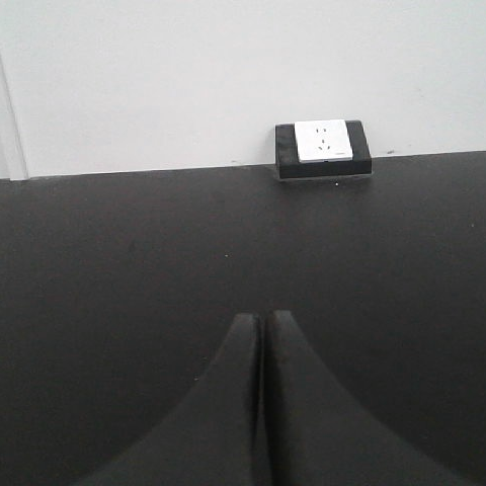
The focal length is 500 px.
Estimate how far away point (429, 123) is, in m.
0.865
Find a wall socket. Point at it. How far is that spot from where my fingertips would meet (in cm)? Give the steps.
Where the fingertips would meet: at (263, 346), depth: about 12.0 cm
Wall socket: at (321, 139), depth: about 80.9 cm
Ahead = object depth - fingertip depth = 80.9 - 12.0 = 68.9 cm
Right of the fingertips: about 9.4 cm
Down from the fingertips: about -16.2 cm
Total distance = sqrt(ahead^2 + right^2 + down^2) = sqrt(68.9^2 + 9.4^2 + (-16.2)^2) = 71.4 cm
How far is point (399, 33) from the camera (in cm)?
79.9
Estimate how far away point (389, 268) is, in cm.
49.8
